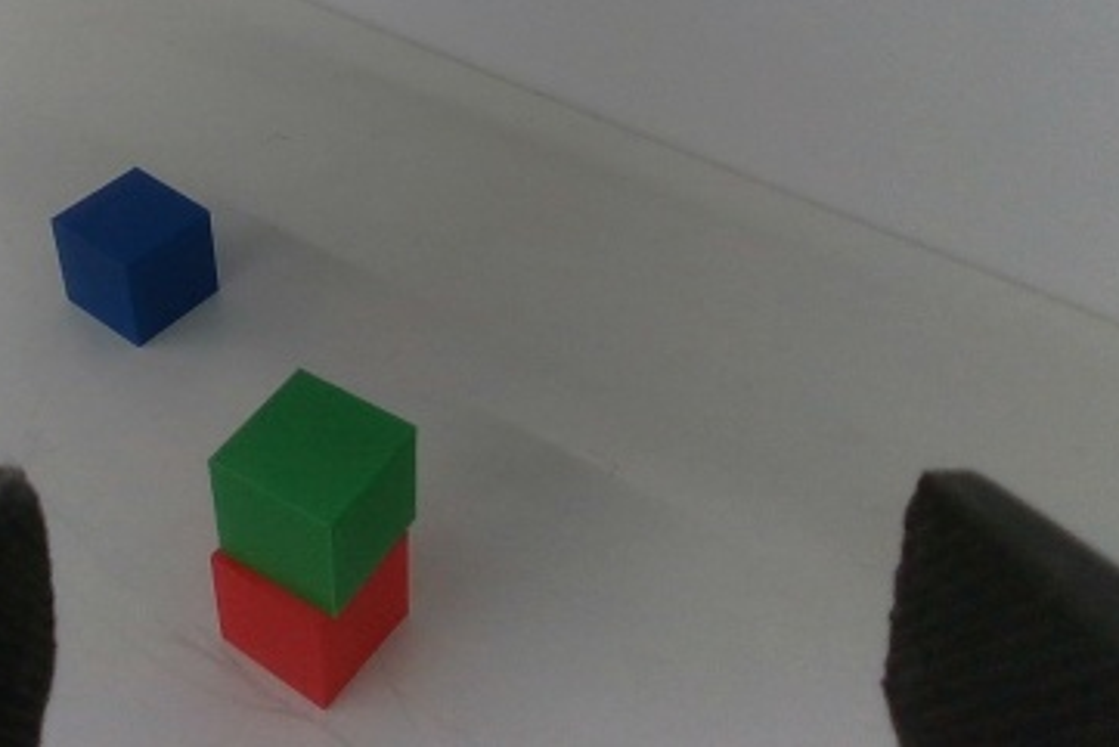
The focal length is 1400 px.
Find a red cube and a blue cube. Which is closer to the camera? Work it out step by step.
Red cube: pixel (314, 649), depth ≈ 48.1 cm
Blue cube: pixel (134, 234), depth ≈ 60.9 cm
Depths: 48.1 < 60.9
Closer: red cube
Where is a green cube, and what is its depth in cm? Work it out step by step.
Position in the image: (314, 466)
Edge pixels: (261, 570), (365, 401)
Apparent span = √((365 − 261)² + (570 − 401)²) = 198 px
Physical span ≈ 6.8 cm
Depth = focal length × physical span ÷ apparent span = 1400 × 6.8 ÷ 198 = 48.1 cm
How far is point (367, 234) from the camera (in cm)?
68.7
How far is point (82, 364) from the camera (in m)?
0.625
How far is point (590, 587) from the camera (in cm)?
54.2
